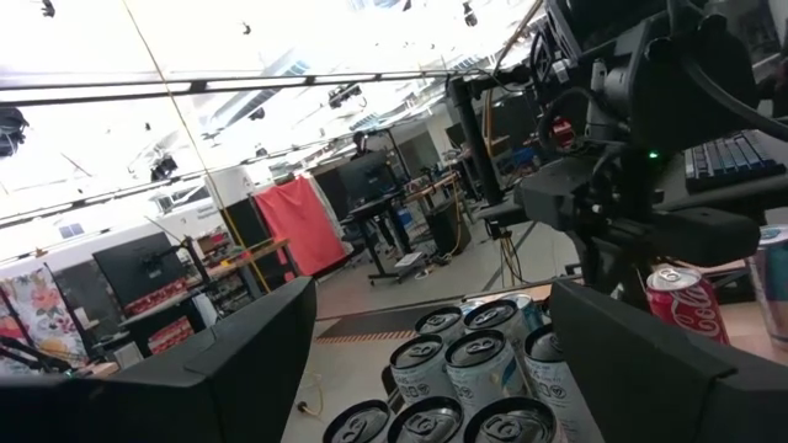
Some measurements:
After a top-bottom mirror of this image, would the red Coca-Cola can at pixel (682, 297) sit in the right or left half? right
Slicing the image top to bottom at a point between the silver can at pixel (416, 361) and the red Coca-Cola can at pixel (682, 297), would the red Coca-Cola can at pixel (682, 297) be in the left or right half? right
